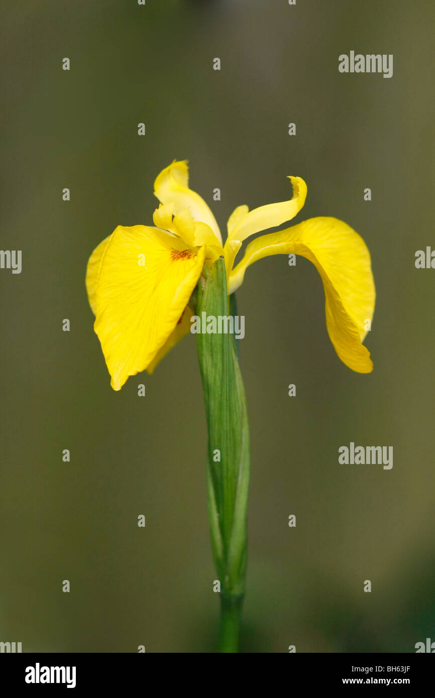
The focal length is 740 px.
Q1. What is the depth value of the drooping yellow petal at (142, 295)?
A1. 20.6 cm.

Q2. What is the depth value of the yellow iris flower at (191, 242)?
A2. 21.3 cm.

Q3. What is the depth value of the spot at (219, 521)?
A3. 21.1 cm.

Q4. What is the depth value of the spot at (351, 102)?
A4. 29.2 cm.

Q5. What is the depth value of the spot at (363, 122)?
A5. 29.3 cm.

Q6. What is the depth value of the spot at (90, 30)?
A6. 28.9 cm.

